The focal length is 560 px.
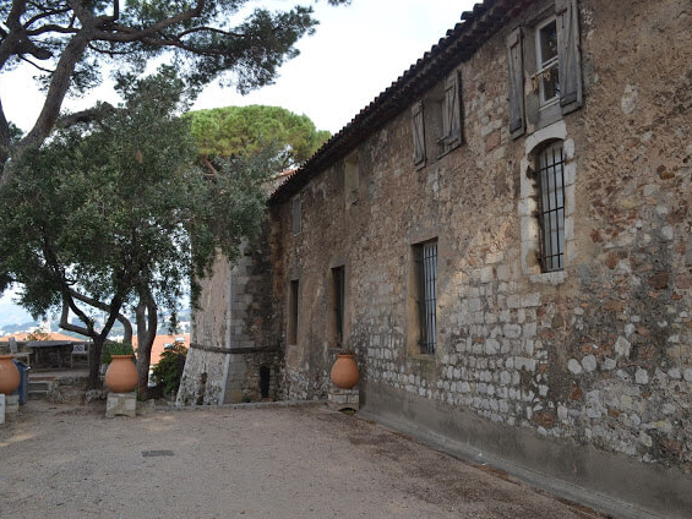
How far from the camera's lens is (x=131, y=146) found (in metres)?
10.6

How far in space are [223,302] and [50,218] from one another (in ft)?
25.7

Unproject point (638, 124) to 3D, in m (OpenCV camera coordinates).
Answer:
(2.70, -1.25, 5.15)

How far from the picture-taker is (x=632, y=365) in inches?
198

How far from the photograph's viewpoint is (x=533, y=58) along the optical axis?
21.9 ft

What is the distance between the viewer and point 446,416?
7884 mm

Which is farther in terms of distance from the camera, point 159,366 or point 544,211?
point 159,366

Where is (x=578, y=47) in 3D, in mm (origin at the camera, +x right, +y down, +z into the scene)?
(2409, -2199, 5790)

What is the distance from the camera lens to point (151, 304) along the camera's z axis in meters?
12.1

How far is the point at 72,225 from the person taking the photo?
31.2 ft

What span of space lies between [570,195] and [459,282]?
228 centimetres

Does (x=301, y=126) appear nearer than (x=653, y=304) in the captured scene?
No

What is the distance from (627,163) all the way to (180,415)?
840cm

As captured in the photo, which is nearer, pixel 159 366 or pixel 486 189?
pixel 486 189

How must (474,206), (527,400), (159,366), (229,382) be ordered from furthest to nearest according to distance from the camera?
(159,366), (229,382), (474,206), (527,400)

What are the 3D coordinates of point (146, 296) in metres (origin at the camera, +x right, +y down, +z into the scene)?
(-3.99, 0.75, 11.38)

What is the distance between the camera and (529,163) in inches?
257

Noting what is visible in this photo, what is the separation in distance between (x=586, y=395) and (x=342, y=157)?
808 cm

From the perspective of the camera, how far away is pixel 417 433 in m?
8.55

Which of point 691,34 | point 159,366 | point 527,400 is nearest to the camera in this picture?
point 691,34

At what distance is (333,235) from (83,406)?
612 cm

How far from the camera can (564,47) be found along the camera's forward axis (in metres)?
5.96

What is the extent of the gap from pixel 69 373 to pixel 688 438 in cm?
1802
